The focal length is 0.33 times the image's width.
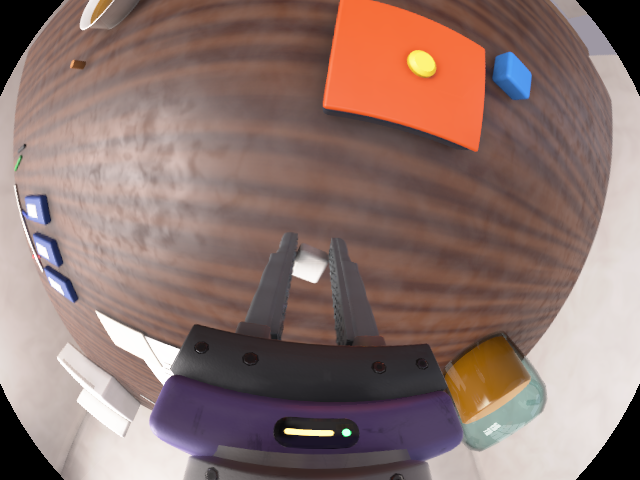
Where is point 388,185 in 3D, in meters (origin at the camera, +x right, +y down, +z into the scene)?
(0.073, -0.058, 0.213)

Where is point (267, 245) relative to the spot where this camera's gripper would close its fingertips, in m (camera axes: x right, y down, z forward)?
(-0.056, 0.003, 0.072)

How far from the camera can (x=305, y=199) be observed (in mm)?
219

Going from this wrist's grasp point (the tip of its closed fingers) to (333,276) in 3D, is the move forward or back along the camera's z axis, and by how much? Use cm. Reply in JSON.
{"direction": "back", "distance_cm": 4.2}

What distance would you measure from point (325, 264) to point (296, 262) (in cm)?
2.2

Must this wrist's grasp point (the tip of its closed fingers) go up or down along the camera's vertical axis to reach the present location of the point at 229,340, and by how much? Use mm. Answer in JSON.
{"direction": "down", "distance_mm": 26}

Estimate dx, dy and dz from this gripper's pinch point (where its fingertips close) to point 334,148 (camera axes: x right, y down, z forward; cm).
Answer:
(2.0, -9.5, 2.9)

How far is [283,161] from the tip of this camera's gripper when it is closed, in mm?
95

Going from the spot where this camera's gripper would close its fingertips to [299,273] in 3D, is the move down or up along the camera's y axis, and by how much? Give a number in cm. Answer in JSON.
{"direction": "down", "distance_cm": 2.2}

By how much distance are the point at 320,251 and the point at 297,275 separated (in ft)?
0.09

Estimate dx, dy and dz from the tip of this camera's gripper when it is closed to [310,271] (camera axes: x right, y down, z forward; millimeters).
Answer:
(-2, 20, -9)

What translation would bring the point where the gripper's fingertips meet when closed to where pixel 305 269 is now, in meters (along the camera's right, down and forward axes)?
(-0.006, 0.019, -0.009)

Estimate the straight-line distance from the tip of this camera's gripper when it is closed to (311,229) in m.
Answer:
0.07

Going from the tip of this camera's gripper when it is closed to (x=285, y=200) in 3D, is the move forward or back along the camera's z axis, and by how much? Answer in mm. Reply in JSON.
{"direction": "forward", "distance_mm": 51}

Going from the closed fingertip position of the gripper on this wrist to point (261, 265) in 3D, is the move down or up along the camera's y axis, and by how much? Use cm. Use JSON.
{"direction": "down", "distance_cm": 2.7}

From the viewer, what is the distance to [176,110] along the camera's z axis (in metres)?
0.17

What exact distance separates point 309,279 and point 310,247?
0.03 metres

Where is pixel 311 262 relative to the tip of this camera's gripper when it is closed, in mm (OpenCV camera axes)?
(-1, 13, -12)

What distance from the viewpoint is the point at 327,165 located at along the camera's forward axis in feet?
0.67

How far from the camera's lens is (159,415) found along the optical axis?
1.03 inches
